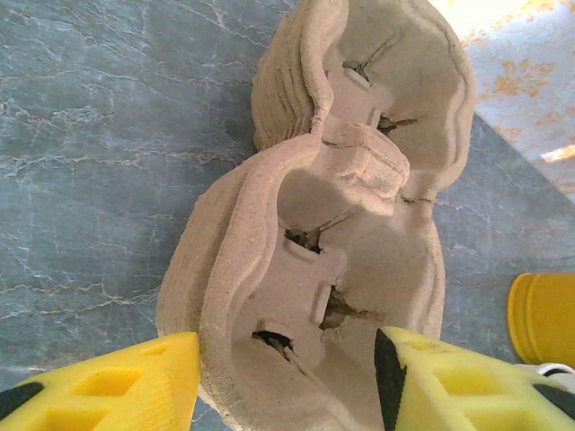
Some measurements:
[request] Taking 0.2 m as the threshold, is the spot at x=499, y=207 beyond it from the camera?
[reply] Yes
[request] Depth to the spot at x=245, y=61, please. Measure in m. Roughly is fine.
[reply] 0.23
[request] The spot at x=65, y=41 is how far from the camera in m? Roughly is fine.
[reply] 0.17
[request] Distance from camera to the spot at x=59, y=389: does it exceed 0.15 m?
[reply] No
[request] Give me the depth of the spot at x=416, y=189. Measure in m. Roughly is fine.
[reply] 0.17
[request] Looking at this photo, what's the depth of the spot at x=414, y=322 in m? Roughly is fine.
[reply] 0.15
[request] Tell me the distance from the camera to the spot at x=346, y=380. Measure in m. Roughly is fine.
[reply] 0.15
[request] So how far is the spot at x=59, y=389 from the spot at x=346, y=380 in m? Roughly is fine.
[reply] 0.11
